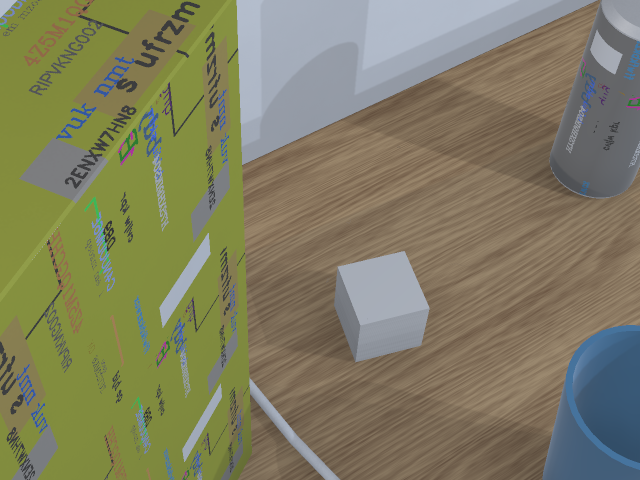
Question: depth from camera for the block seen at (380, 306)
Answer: The camera depth at the block seen at (380, 306) is 536mm.

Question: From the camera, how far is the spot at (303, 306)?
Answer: By my estimate, the spot at (303, 306) is 579mm from the camera.

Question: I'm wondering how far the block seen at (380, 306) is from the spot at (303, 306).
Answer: The spot at (303, 306) and the block seen at (380, 306) are 59mm apart.

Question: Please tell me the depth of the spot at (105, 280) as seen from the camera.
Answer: The camera sees the spot at (105, 280) at a depth of 273mm.

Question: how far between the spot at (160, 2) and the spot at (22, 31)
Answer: Measured in 3D, the distance from the spot at (160, 2) to the spot at (22, 31) is 37mm.

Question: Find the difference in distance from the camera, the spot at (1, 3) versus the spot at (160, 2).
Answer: Taking the spot at (160, 2) as the reference, the spot at (1, 3) is farther away by 228mm.

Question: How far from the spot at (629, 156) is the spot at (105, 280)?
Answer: Between the spot at (105, 280) and the spot at (629, 156), the distance is 406mm.

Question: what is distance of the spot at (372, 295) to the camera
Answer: The photo places the spot at (372, 295) at a depth of 540mm.

